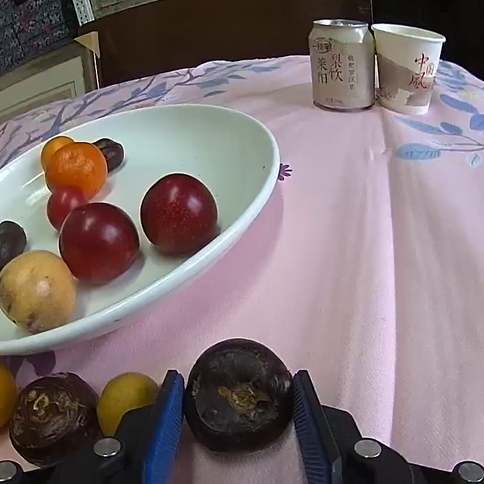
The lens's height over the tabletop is 12.3 cm.
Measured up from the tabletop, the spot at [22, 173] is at 3.6 cm.
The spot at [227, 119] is 3.0 cm above the tabletop.
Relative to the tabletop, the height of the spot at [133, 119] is 3.5 cm.
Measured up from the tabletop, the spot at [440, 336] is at 0.0 cm.
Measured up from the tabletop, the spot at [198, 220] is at 2.9 cm.
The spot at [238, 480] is 0.0 cm above the tabletop.
